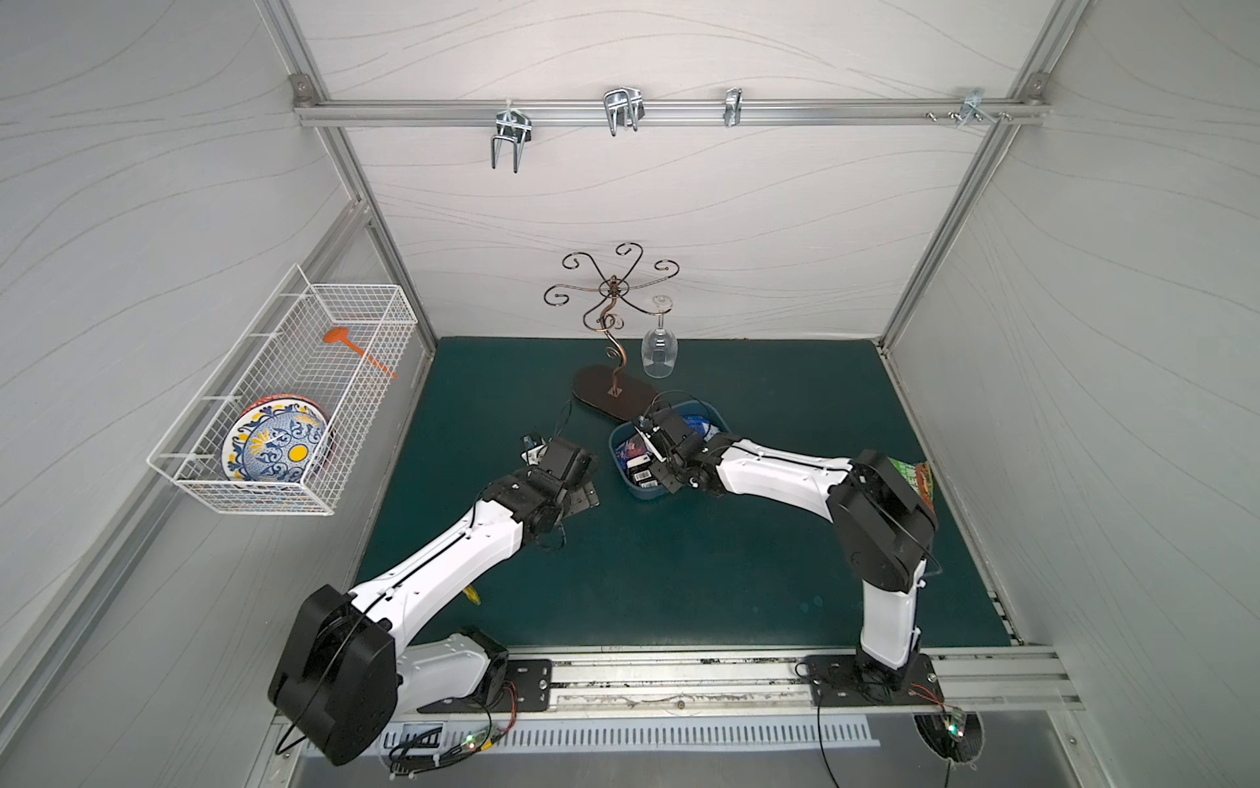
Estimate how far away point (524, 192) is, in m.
0.951
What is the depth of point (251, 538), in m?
0.687
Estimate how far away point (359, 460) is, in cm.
65.9
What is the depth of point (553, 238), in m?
1.055
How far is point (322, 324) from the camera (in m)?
0.801
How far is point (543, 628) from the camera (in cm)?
84.7
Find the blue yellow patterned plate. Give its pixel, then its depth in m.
(273, 438), 0.632 m
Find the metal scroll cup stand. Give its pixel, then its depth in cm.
(617, 391), 111.1 cm
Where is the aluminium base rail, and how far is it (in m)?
(610, 681), 0.762 m
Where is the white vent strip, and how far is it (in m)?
(537, 734), 0.715 m
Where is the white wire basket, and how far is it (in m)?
(288, 417), 0.631 m
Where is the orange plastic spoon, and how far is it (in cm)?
(338, 334), 79.4 cm
